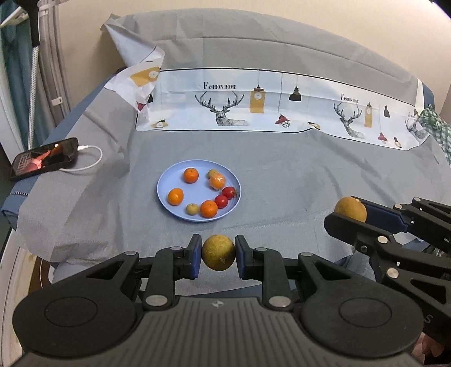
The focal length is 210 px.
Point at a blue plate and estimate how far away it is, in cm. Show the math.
Position in the image: (169, 185)
Edges: (156, 190), (241, 190)
Apparent span = 241 - 156 = 85 px
Real span ≈ 19.0 cm
Depth = focal length × real span / apparent span = 210 × 19.0 / 85 = 46.9 cm
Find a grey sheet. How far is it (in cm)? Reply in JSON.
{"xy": [310, 175], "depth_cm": 56.4}
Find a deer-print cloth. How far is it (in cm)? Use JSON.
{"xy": [268, 107], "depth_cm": 77.4}
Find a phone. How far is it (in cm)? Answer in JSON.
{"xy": [45, 162], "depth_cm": 26.9}
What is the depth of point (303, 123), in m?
0.753
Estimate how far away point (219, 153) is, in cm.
59.6
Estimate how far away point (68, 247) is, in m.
0.236
